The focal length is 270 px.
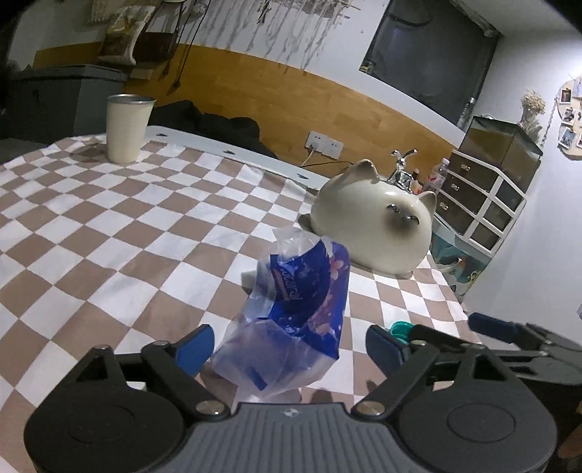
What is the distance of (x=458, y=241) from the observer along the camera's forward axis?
841 millimetres

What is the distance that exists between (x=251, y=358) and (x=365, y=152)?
1301 mm

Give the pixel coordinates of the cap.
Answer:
[398, 329]

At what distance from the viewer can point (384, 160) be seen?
1229 mm

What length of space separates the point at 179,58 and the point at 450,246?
1.46 m

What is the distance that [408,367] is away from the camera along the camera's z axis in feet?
0.26

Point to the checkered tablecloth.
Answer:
[109,233]

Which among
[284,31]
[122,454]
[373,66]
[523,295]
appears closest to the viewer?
[122,454]

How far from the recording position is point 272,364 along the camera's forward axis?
126 mm

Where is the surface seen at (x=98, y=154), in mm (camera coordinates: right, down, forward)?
(-324, -187, 345)

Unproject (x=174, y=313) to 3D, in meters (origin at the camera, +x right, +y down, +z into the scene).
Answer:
(-0.081, 0.034, 0.175)

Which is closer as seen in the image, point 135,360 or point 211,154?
point 135,360

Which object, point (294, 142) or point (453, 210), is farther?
point (294, 142)

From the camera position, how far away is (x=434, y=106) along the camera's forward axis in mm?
1097

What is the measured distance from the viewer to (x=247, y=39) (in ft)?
3.07

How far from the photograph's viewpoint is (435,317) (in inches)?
11.68

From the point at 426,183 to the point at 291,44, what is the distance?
0.89 metres

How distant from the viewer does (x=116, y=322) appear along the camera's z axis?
0.485 ft

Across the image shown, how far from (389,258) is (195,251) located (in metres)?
0.23
